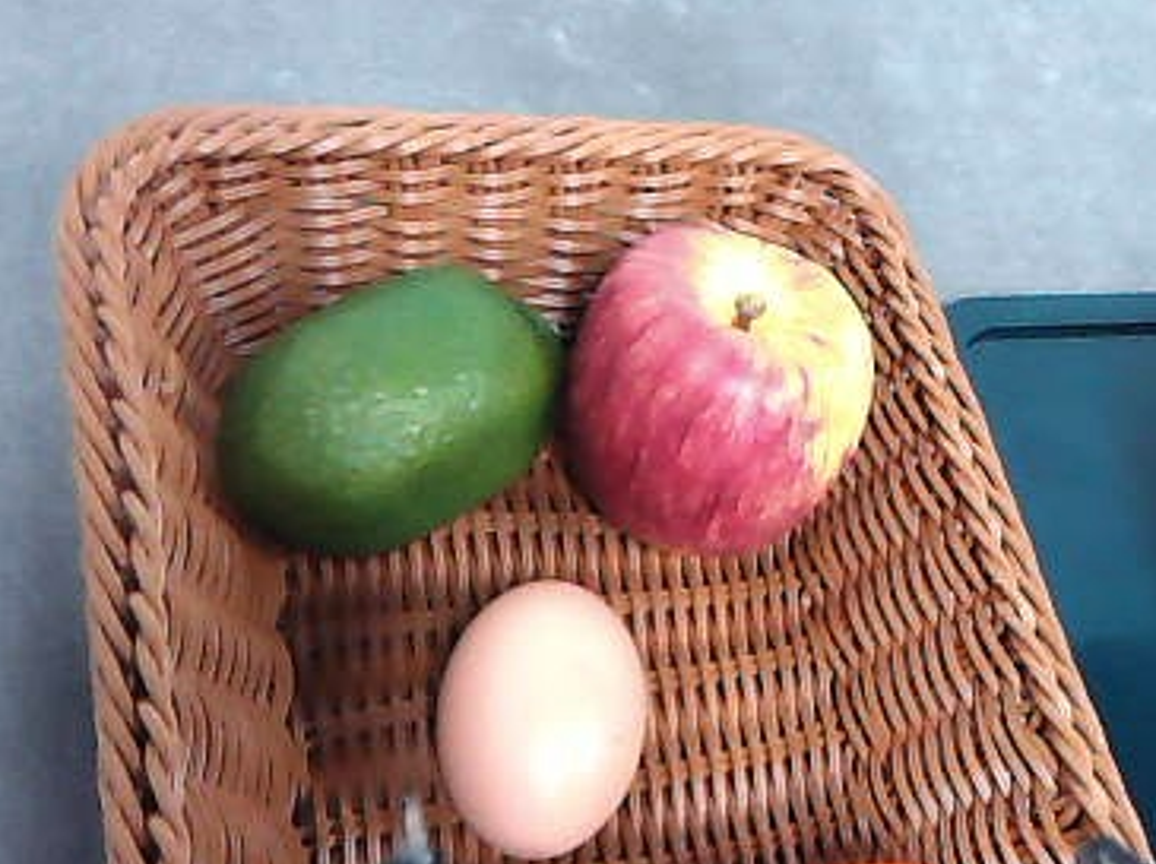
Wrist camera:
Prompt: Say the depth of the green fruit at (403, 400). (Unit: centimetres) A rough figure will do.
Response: 30

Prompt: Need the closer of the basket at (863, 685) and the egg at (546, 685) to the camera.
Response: egg

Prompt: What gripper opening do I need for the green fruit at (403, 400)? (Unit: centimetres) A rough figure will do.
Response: 5

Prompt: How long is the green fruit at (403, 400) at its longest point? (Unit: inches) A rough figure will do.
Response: 3

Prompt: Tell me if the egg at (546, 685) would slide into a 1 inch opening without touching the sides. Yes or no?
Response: No.

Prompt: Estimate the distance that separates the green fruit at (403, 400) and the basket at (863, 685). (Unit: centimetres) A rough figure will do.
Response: 13

